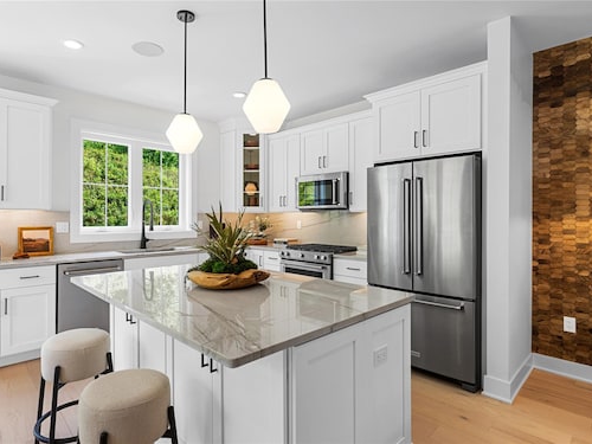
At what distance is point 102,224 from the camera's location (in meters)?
4.14

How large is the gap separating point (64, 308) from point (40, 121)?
177 cm

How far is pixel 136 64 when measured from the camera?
3.23m

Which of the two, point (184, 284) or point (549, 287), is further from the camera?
point (549, 287)

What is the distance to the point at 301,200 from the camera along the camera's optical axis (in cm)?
450

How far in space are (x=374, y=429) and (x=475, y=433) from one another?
916 mm

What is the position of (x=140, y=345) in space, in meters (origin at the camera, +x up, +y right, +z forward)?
(-0.72, -0.92, 2.14)

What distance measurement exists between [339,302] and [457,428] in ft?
4.34

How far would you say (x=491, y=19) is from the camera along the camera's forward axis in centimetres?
270

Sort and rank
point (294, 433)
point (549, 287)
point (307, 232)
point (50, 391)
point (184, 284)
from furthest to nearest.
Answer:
1. point (307, 232)
2. point (549, 287)
3. point (50, 391)
4. point (184, 284)
5. point (294, 433)

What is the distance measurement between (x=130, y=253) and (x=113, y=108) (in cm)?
170

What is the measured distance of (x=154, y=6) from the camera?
2363mm

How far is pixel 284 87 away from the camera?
12.8ft

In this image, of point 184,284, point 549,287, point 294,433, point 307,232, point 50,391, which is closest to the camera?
point 294,433

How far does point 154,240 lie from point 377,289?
3275 millimetres

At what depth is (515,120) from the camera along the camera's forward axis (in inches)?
113

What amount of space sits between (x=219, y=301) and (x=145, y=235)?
9.78 feet

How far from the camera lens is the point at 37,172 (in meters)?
3.36

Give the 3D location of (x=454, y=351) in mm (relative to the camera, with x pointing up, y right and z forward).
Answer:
(-973, 1180, 2956)

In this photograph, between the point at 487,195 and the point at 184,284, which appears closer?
the point at 184,284

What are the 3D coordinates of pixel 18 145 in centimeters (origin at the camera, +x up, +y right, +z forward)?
(70, -253, 323)

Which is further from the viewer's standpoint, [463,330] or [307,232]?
[307,232]

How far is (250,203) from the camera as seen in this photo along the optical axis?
4961mm
